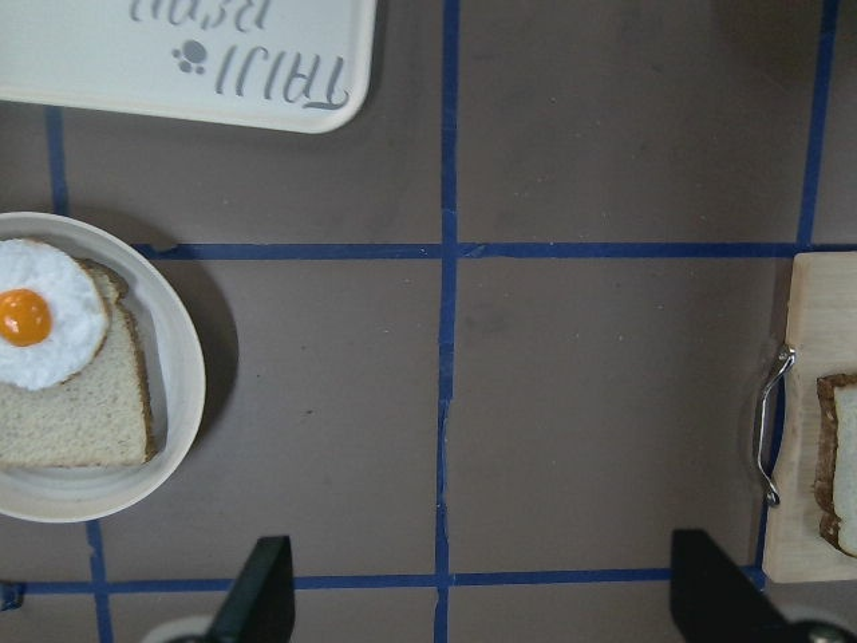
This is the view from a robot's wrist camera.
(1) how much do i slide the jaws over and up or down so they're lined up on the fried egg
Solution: You point straight at the fried egg after moving 24 cm to the left and 3 cm up.
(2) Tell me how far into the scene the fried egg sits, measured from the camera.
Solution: Judging by eye, the fried egg is 38 cm from the camera.
